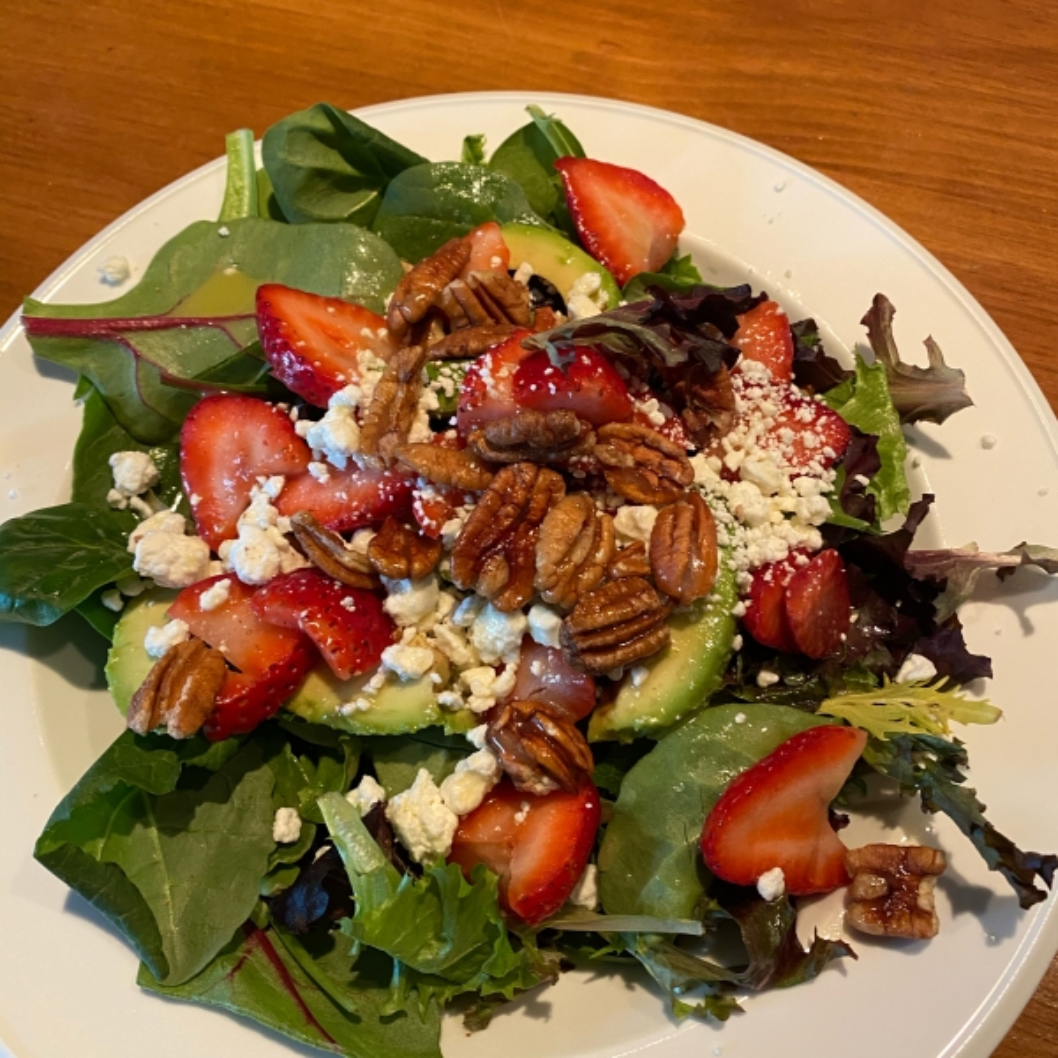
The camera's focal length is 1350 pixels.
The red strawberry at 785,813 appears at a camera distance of 30.3 cm.
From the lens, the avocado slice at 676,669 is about 31.3 cm away.
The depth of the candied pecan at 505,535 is 31.1 cm.
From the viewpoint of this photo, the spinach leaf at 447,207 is 37.2 cm away.
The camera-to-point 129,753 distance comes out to 31.6 cm.
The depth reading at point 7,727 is 33.2 cm.
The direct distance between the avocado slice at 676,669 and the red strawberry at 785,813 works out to 4.0 cm.
